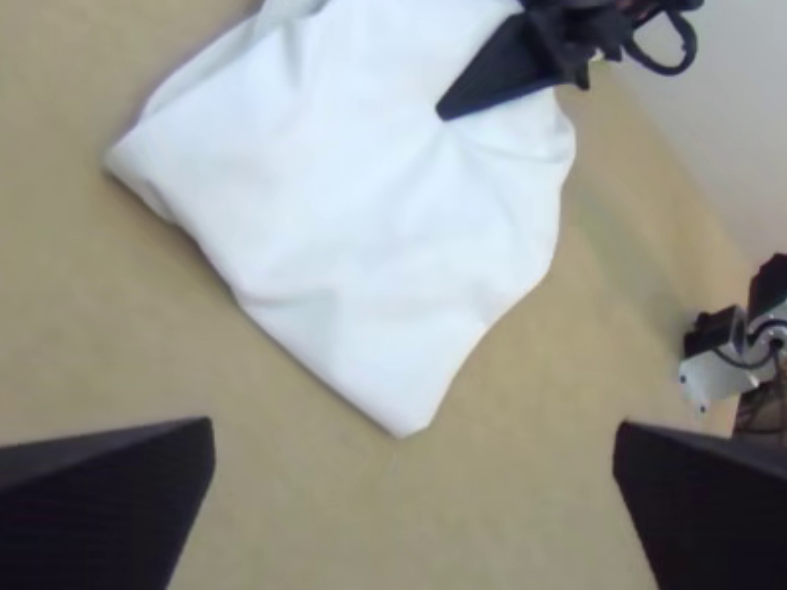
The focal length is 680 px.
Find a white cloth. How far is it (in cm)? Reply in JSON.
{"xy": [363, 207], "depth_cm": 38.1}
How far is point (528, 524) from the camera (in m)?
0.404
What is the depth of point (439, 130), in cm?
42.5
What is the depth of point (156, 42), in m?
0.372
